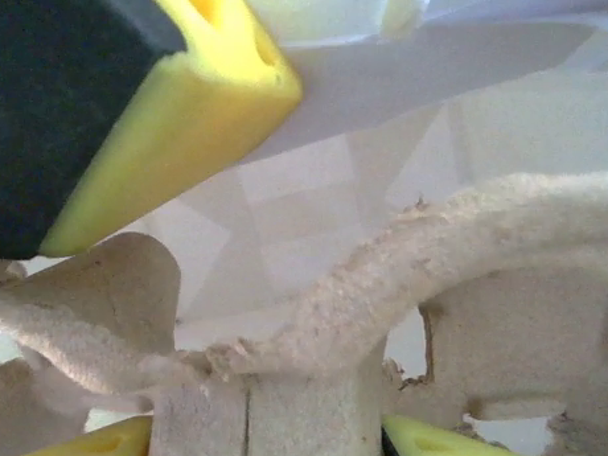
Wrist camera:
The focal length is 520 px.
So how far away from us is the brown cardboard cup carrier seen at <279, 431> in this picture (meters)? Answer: 0.070 meters
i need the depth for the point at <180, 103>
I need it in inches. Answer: 1.9 inches
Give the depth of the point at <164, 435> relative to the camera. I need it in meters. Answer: 0.072 meters
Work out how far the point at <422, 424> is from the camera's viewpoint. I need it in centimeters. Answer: 8.4 centimeters
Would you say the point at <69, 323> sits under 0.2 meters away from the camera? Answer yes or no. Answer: Yes
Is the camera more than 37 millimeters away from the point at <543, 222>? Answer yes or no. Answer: Yes
